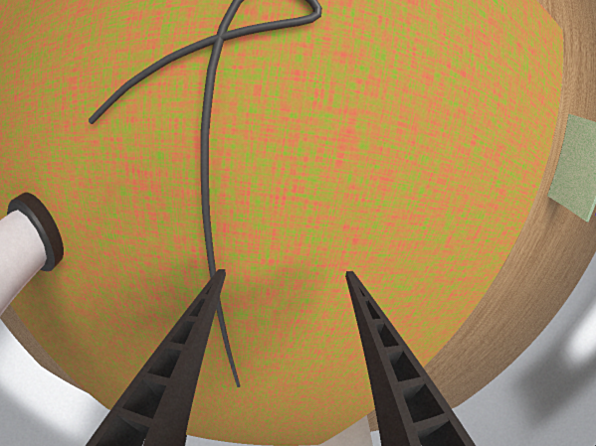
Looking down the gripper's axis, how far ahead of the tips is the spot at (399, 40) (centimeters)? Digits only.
2.7
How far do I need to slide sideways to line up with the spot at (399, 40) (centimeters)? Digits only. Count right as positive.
7.0
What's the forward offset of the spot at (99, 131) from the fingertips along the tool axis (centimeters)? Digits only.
2.4
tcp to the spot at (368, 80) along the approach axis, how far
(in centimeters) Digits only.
2.8
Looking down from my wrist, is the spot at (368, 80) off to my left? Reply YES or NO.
NO.
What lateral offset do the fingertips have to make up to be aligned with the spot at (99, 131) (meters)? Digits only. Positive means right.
-0.134
